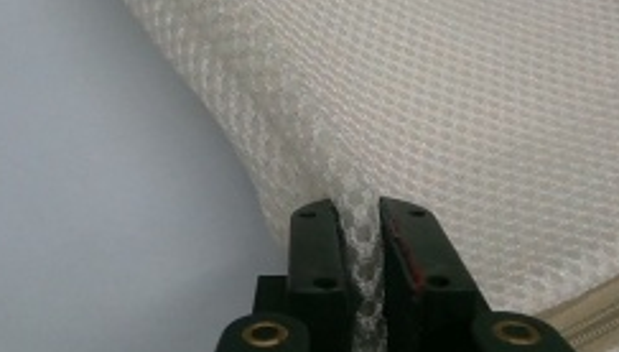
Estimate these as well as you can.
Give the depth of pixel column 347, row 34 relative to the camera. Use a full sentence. The z-distance from the camera to pixel column 347, row 34 is 0.170 metres.
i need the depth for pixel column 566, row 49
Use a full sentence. From the lens, pixel column 566, row 49 is about 0.172 metres away.
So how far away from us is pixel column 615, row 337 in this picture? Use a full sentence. The camera is separated from pixel column 615, row 337 by 0.108 metres.
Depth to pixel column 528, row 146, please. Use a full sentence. The depth of pixel column 528, row 146 is 0.150 metres.
